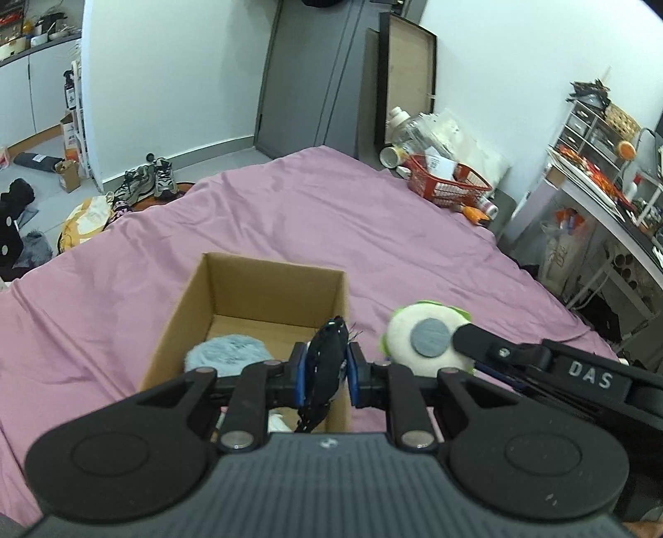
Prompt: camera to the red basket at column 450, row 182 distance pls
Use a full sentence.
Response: The distance between the lens and the red basket at column 450, row 182 is 63.5 cm.

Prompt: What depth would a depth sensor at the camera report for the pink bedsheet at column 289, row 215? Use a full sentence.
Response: The pink bedsheet at column 289, row 215 appears at a camera distance of 52.3 cm.

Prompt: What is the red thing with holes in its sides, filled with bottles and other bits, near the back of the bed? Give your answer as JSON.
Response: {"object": "basket"}

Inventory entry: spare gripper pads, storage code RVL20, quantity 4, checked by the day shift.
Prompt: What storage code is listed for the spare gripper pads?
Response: RVL20

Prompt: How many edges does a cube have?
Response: Twelve edges

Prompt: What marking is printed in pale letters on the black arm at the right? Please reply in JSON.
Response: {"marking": "ARMS"}

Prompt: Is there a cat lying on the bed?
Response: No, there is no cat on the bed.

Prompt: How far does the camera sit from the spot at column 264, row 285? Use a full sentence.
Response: From where the picture was taken, the spot at column 264, row 285 is about 33.1 cm away.

